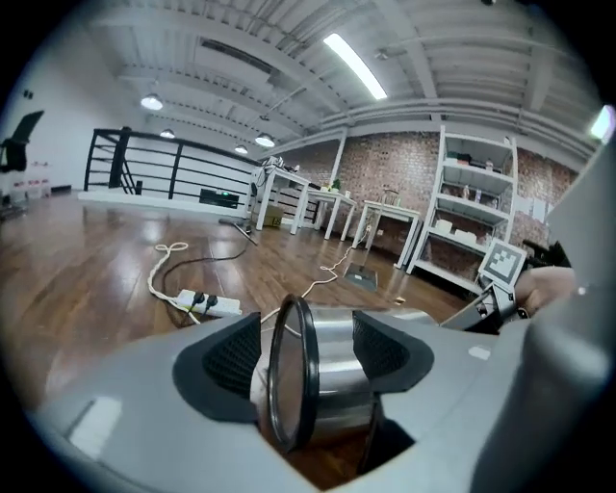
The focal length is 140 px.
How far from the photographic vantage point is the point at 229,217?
199.3 centimetres

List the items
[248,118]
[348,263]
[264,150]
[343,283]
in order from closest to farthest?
[343,283] → [348,263] → [248,118] → [264,150]

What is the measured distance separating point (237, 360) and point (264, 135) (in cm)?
416.1

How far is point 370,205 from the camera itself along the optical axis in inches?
79.60

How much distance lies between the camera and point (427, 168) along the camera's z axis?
1.820 m

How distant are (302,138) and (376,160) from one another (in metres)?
2.593

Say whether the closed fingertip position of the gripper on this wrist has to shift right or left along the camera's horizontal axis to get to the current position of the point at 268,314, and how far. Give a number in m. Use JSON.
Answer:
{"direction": "left", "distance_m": 0.140}

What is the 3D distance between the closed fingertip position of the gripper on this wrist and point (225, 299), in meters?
0.422

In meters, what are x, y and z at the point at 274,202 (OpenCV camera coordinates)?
(-0.554, -0.696, 2.429)

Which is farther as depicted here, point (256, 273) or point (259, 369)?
point (256, 273)

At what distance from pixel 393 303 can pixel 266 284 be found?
72.6 centimetres

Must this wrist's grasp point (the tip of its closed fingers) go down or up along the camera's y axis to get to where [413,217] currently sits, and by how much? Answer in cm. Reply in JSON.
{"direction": "up", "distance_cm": 38.4}

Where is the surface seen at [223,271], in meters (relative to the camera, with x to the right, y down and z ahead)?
(-0.394, 0.134, 0.630)

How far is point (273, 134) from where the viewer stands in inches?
178.58

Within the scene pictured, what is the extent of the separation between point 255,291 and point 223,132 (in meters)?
6.786

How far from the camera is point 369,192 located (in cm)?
260.8

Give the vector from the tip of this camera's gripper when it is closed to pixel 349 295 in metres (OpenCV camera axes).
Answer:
(0.224, 0.230, 0.636)

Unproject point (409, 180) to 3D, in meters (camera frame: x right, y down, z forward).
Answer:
(1.737, -1.059, 2.058)

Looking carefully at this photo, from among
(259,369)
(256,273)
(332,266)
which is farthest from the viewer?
(332,266)

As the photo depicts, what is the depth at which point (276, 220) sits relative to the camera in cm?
219.4

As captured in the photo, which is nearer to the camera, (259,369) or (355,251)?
(259,369)

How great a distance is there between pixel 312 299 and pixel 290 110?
14.692ft

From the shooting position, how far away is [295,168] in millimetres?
1729

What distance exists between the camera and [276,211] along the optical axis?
2.153 m

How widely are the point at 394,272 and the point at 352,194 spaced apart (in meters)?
1.980

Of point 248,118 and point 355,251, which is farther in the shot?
point 248,118

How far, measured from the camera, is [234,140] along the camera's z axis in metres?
4.902
